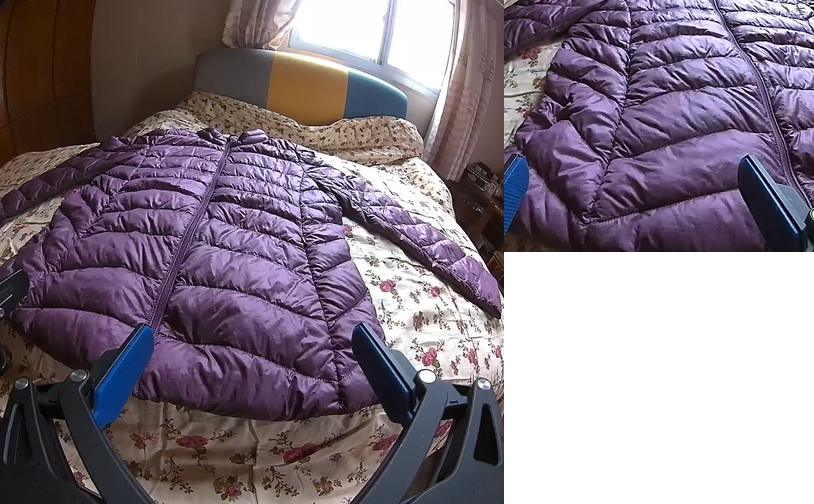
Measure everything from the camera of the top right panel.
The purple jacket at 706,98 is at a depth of 25.7 centimetres.
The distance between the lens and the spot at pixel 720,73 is 28.8 centimetres.
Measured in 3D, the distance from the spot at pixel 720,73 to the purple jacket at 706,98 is 4.7 centimetres.
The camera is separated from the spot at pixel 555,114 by 26.0 centimetres.
